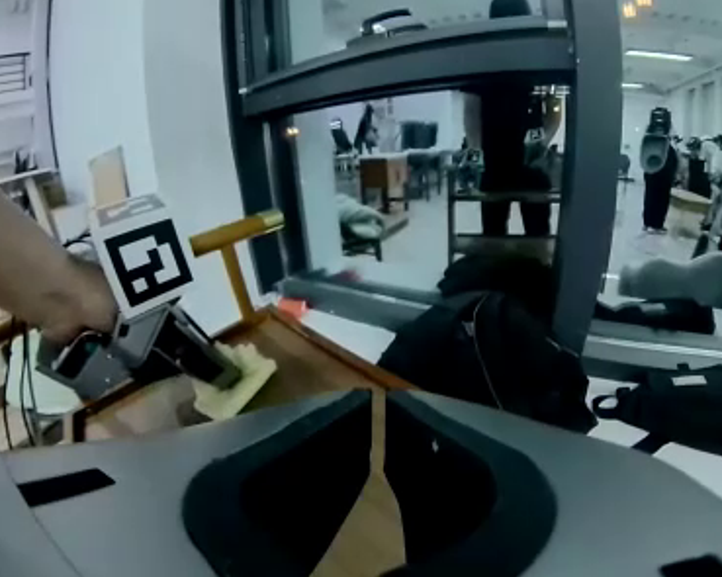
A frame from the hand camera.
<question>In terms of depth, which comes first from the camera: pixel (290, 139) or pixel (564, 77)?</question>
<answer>pixel (564, 77)</answer>
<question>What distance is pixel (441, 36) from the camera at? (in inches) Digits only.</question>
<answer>16.6</answer>
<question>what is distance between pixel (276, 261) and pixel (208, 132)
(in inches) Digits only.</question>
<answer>19.3</answer>
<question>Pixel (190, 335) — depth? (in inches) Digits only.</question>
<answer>9.2</answer>
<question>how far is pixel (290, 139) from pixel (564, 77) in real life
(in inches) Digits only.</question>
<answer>34.1</answer>
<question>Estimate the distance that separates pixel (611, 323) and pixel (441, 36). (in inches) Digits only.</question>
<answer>31.4</answer>
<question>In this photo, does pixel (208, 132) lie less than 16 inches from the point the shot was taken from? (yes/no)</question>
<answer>No.</answer>
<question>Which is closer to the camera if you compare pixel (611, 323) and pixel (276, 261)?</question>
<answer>pixel (611, 323)</answer>
